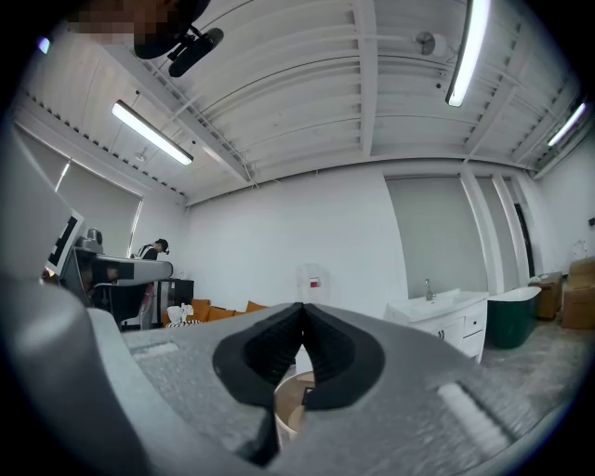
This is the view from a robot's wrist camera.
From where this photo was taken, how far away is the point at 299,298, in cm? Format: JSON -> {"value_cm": 144.8}
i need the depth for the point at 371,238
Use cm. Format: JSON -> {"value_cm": 164.4}
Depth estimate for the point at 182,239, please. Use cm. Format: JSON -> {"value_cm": 264.6}
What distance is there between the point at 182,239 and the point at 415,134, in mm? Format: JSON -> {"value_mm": 4766}
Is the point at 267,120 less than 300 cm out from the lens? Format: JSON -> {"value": true}
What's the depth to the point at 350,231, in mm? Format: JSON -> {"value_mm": 1745}
